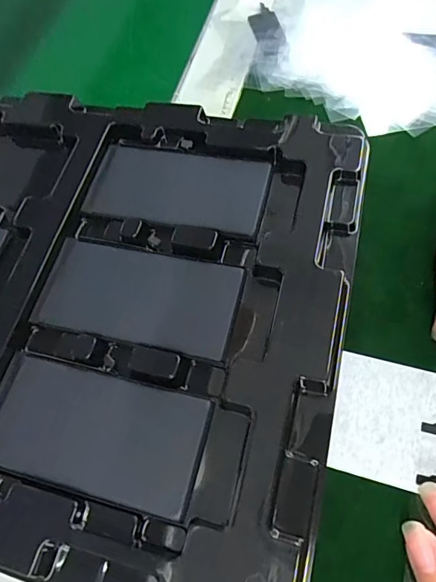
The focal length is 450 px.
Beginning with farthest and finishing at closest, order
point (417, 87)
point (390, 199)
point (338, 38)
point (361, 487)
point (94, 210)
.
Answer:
point (338, 38) > point (417, 87) > point (390, 199) > point (94, 210) > point (361, 487)

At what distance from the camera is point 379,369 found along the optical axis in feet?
0.652

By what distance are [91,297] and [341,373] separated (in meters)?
0.118

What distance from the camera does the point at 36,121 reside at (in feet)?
0.797

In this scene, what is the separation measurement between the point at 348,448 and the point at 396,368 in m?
0.042

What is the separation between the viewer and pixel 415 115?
0.849ft

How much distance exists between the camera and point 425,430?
0.611ft

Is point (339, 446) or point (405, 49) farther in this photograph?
point (405, 49)

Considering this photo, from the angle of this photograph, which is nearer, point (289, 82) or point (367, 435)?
point (367, 435)

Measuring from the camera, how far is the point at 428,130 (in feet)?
0.844

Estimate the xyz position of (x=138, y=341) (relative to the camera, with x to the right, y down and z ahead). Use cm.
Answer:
(-3.3, 2.1, 18.6)

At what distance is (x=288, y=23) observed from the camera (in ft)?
1.003

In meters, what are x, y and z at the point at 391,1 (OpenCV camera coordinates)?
(0.119, -0.199, 0.305)

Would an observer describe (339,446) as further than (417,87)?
No

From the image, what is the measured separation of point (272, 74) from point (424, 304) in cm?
17.2

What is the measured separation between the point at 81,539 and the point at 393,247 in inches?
7.48

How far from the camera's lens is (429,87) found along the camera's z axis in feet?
0.872

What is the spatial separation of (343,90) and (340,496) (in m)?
0.228

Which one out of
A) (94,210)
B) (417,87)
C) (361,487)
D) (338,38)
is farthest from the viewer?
(338,38)

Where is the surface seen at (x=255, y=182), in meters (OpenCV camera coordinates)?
(0.018, -0.052, 0.214)

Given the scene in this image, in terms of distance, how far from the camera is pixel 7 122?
0.247 metres

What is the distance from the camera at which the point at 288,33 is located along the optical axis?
0.984 feet

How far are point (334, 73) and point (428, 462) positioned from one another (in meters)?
0.230
